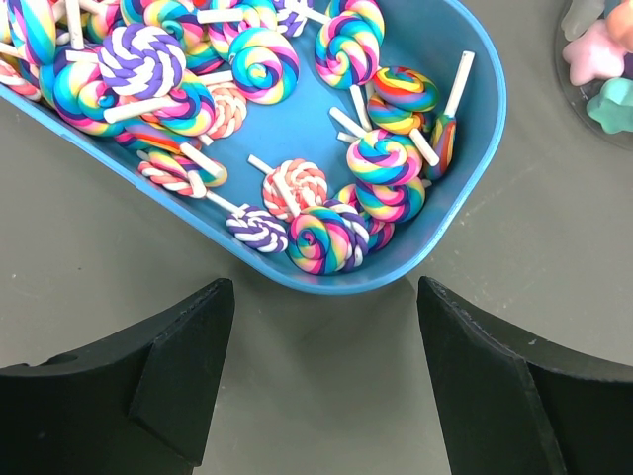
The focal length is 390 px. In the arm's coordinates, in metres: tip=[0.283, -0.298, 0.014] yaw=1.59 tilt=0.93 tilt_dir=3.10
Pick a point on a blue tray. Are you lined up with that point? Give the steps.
Blue tray: at (429, 32)
Going straight down, the gripper lands at: (324, 287)
Offset right in the image: about 0.045 m
Offset up in the image: about 0.108 m
Image right, in the arm's axes = (cos(yaw), sin(yaw)) = (cos(1.59), sin(1.59)) = (-0.019, 1.000)
Image up, in the arm's axes = (-sin(yaw), cos(yaw)) = (-1.000, -0.019)
Move = offset right * image right + offset up * image up = 0.045 * (-0.019, 1.000) + 0.108 * (-1.000, -0.019) = (-0.109, 0.043) m
Goal = tip + move = (0.283, -0.298) + (-0.109, 0.043) = (0.174, -0.255) m
Length of the move = sqrt((-0.109)^2 + 0.043^2) = 0.117 m
Lined up (within 0.02 m)? 0.117 >= 0.02, so no
